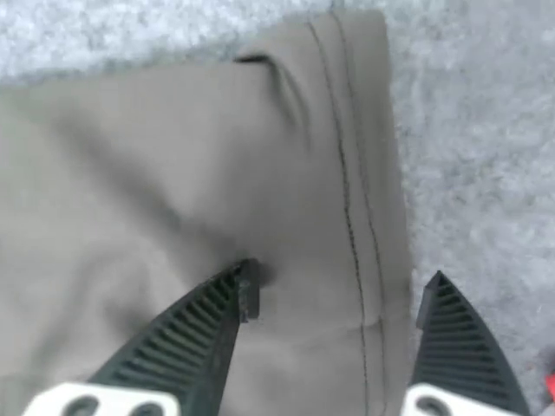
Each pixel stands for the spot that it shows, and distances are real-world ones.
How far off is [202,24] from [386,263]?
0.094 m

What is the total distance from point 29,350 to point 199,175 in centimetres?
8.9

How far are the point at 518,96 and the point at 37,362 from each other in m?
0.185

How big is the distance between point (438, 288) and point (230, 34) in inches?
3.81

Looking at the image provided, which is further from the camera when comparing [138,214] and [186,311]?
[138,214]

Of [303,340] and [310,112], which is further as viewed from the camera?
[303,340]

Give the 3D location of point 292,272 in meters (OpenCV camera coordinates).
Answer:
(0.002, 0.021, 0.129)

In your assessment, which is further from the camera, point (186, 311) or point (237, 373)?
point (237, 373)

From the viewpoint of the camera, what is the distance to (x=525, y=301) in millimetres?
141

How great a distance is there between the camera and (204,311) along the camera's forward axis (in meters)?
0.104

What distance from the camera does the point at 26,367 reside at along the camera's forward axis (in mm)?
140

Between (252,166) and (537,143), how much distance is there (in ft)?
0.297

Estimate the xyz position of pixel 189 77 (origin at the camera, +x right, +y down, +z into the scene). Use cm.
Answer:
(-2.8, -3.9, 11.5)

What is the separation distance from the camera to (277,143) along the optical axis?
11.8cm

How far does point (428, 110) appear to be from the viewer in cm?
12.2

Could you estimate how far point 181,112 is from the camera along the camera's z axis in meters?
0.117

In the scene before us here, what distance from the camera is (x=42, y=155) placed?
11.9 centimetres

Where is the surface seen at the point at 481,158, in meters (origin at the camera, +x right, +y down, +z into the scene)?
(0.063, -0.016, 0.126)

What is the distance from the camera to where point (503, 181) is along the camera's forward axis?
128 mm

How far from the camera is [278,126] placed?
0.384ft

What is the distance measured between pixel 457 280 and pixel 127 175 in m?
0.117
